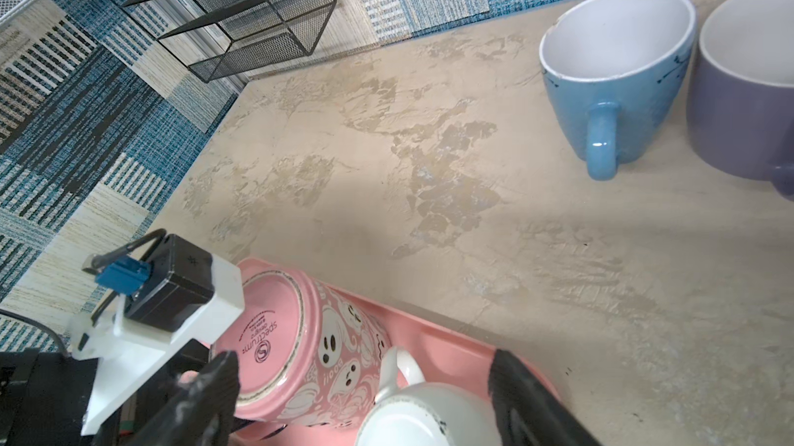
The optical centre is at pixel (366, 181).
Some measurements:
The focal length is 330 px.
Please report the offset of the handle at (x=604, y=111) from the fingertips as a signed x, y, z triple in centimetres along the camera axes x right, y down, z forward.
(15.1, -9.3, 11.3)
